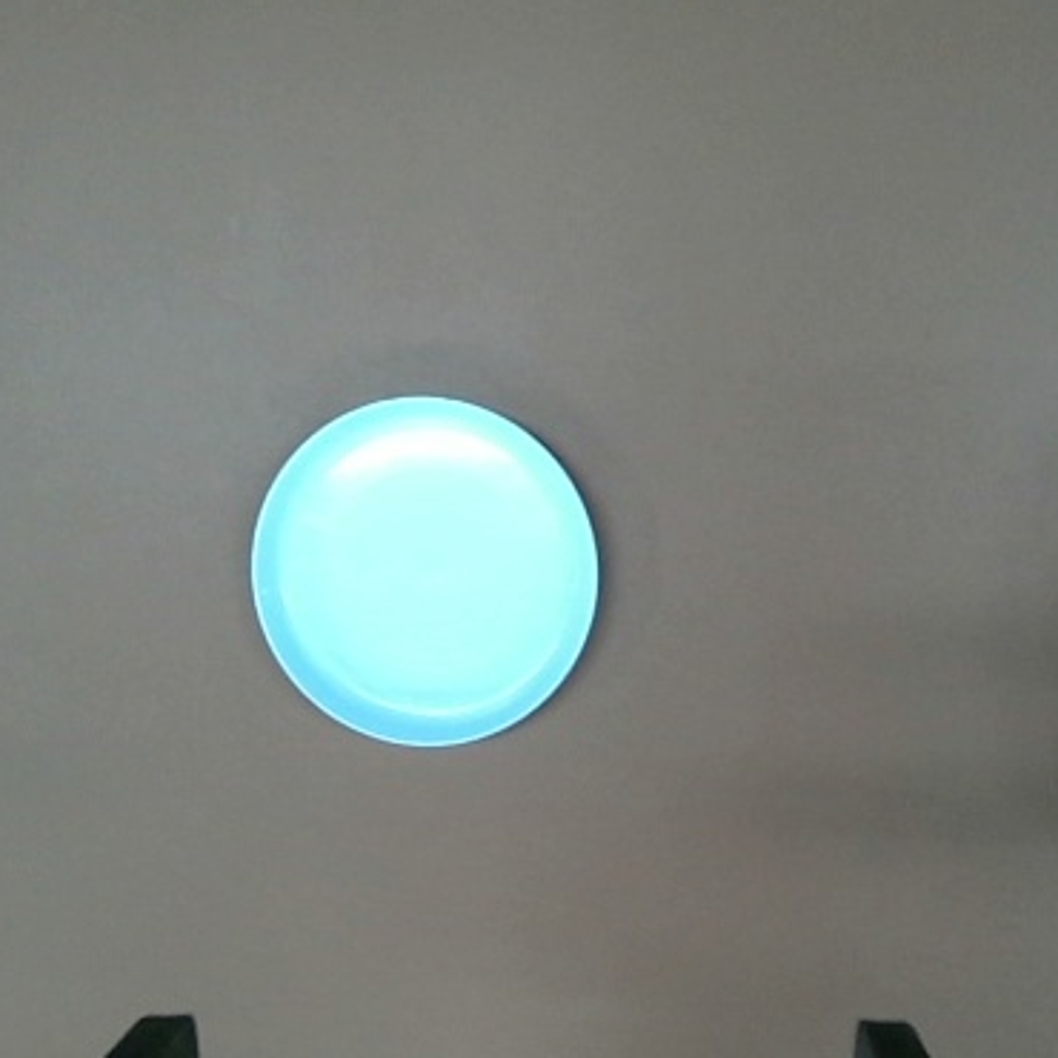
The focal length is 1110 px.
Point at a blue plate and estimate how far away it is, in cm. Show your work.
Position in the image: (427, 573)
Edges: (250, 573), (601, 573)
Apparent size = 601 - 250 = 351 px
Physical size ≈ 18.9 cm
Depth = focal length * physical size / apparent size = 1110 * 18.9 / 351 = 59.8 cm
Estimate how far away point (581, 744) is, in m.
0.617
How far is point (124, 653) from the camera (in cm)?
62.3
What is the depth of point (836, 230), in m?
0.569
